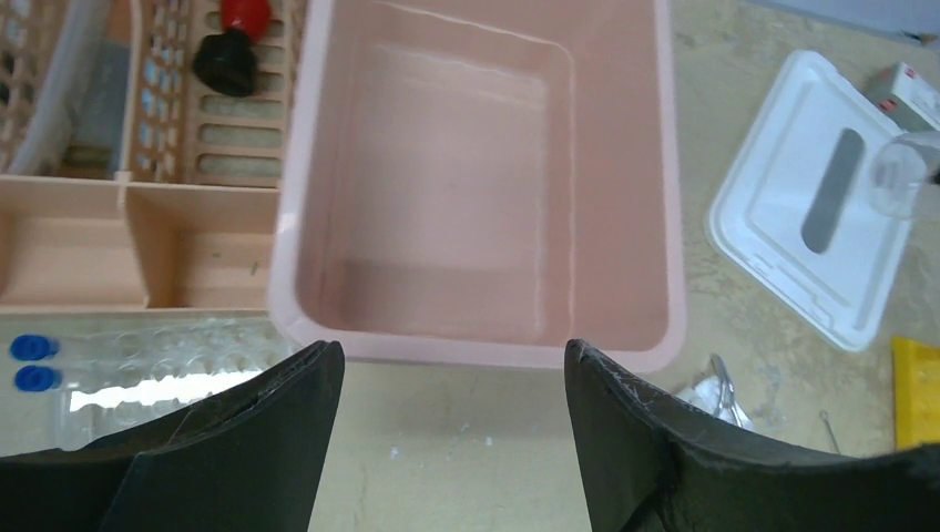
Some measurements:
### After going 100 millimeters forward, am I still short of the pink bin near <478, 243>?
yes

### Exercise: find the lateral displacement from the fingertips to the pink bin near <478, 243>.
right by 9 millimeters

